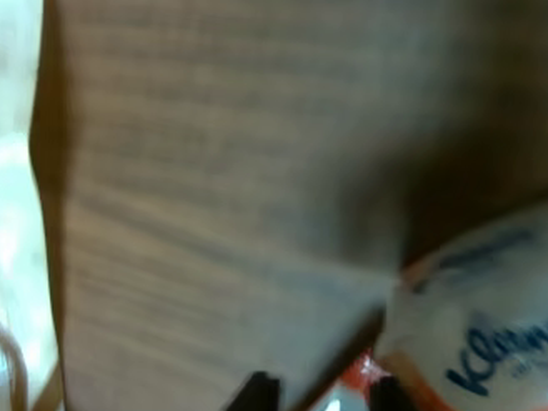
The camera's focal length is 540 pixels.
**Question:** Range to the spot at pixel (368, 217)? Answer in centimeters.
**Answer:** About 10.7 cm.

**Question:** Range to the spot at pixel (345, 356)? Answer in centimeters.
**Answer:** About 12.2 cm.

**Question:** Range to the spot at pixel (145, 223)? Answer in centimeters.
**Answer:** About 12.8 cm.

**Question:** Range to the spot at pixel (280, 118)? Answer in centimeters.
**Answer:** About 10.7 cm.

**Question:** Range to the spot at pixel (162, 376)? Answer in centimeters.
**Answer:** About 14.4 cm.

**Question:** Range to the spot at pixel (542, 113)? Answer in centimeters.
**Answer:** About 8.9 cm.

